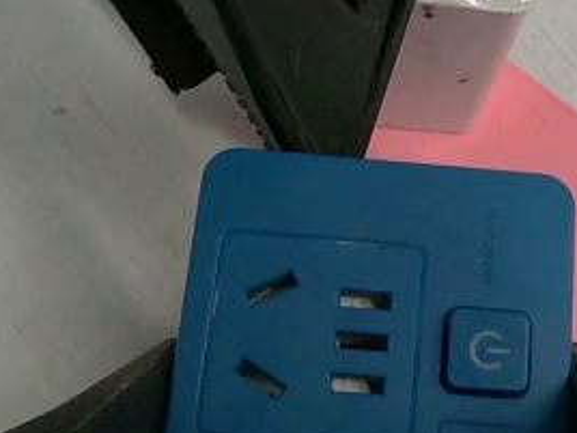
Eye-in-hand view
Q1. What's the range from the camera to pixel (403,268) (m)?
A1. 0.124

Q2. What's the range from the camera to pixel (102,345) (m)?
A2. 0.215

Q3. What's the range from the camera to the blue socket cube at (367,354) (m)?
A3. 0.120

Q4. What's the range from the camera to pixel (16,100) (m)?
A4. 0.232

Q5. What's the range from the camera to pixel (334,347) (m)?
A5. 0.121

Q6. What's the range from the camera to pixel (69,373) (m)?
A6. 0.211

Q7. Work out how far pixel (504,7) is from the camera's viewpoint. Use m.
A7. 0.159

